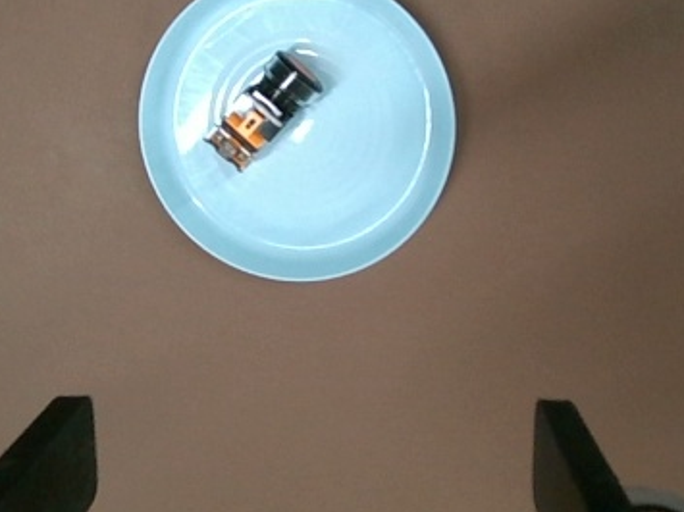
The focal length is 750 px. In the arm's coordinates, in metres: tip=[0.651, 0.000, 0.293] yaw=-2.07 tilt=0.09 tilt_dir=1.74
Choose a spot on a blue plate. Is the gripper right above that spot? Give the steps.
Blue plate: at (349, 179)
Where the gripper would land: (378, 194)
Error right in the picture ≈ -0.017 m
Error up in the picture ≈ 0.009 m
Picture right, in the arm's axes = (cos(yaw), sin(yaw)) = (cos(-2.07), sin(-2.07)) = (-0.479, -0.878)
Picture up, in the arm's axes = (-sin(yaw), cos(yaw)) = (0.878, -0.479)
Move = error right × picture right + error up × picture up = -0.017 × (-0.479, -0.878) + 0.009 × (0.878, -0.479) = (0.016, 0.011) m
Target = tip + move = (0.651, 0.000) + (0.016, 0.011) = (0.667, 0.011) m
Length of the move = √(0.016² + 0.011²) = 0.019 m
Lined up (within 0.02 m)? 0.019 < 0.02, so yes
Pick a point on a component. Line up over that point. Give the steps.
Component: at (261, 112)
Where the gripper would land: (378, 194)
Error right in the picture ≈ -0.062 m
Error up in the picture ≈ 0.054 m
Picture right, in the arm's axes = (cos(yaw), sin(yaw)) = (cos(-2.07), sin(-2.07)) = (-0.479, -0.878)
Picture up, in the arm's axes = (-sin(yaw), cos(yaw)) = (0.878, -0.479)
Move = error right × picture right + error up × picture up = -0.062 × (-0.479, -0.878) + 0.054 × (0.878, -0.479) = (0.077, 0.029) m
Target = tip + move = (0.651, 0.000) + (0.077, 0.029) = (0.728, 0.029) m
Length of the move = √(0.077² + 0.029²) = 0.082 m
Lined up to begin with (within 0.02 m)? 0.082 ≥ 0.02, so no
